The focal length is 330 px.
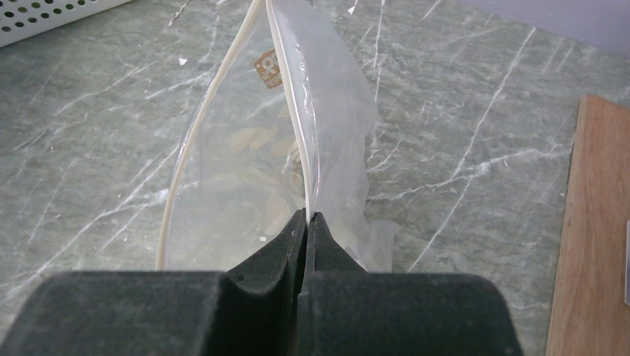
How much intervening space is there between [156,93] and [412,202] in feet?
1.117

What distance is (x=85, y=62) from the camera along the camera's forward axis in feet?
1.361

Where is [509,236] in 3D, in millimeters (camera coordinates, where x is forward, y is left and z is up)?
(371, -226, -68)

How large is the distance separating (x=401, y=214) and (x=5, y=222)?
0.421 metres

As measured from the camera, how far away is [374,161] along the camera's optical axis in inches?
15.49

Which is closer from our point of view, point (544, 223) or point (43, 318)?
point (43, 318)

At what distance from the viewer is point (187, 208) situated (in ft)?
1.155

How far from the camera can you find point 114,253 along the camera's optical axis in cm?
33.6

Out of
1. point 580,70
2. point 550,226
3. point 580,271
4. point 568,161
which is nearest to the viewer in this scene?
point 580,271

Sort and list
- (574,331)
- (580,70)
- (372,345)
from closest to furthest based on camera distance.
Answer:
1. (372,345)
2. (574,331)
3. (580,70)

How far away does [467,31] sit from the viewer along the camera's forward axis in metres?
0.481

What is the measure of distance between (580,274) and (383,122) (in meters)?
0.279

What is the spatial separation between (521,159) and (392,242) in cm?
20.8

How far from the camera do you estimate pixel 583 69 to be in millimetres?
471

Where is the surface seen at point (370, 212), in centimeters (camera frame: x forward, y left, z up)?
(37.0, -6.3, -3.9)

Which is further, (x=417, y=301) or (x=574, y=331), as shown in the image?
(x=574, y=331)

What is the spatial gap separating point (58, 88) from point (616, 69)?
0.773 m

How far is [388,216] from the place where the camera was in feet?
1.214

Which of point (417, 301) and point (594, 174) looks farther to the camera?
point (594, 174)

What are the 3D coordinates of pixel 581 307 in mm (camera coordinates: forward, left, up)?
(336, -283, -138)

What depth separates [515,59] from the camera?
469mm

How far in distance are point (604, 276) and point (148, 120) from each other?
55.2cm

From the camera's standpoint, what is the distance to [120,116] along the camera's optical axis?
39.1 centimetres
